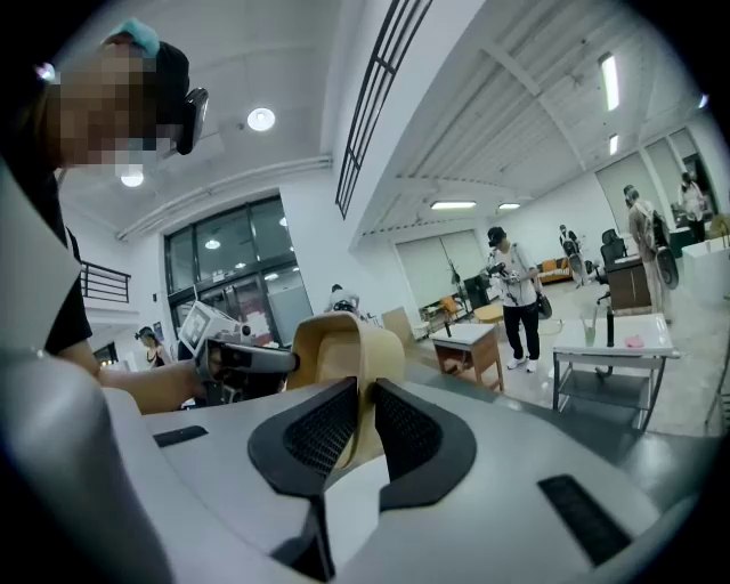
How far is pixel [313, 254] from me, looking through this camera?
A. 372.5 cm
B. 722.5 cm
A
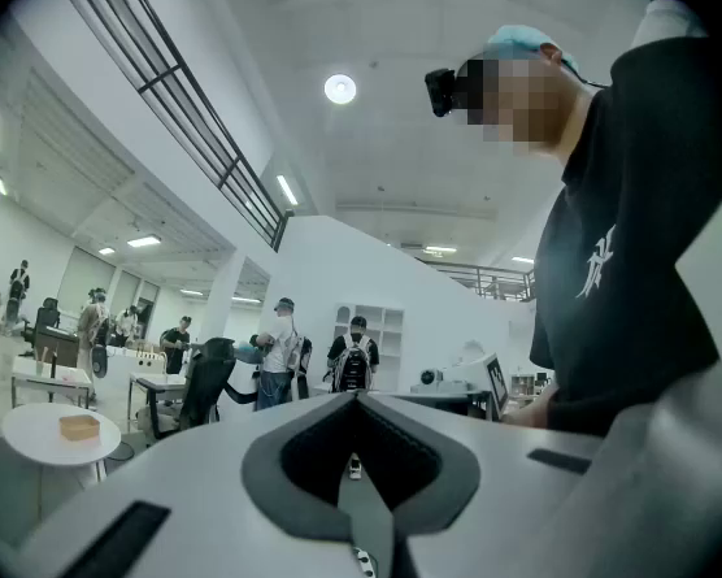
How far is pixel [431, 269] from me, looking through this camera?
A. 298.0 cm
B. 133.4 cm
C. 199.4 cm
A
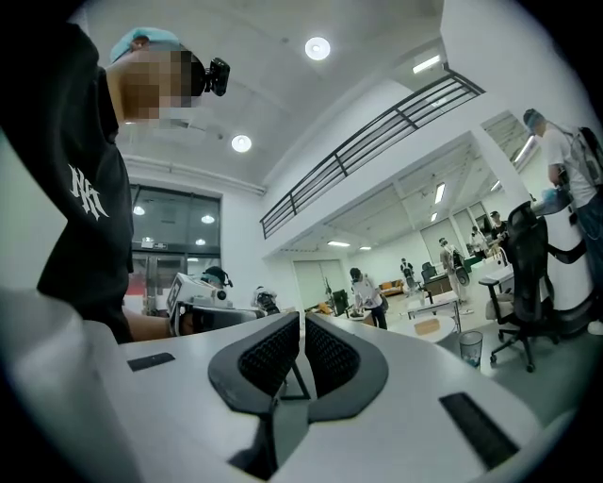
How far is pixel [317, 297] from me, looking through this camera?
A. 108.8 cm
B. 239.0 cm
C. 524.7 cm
C
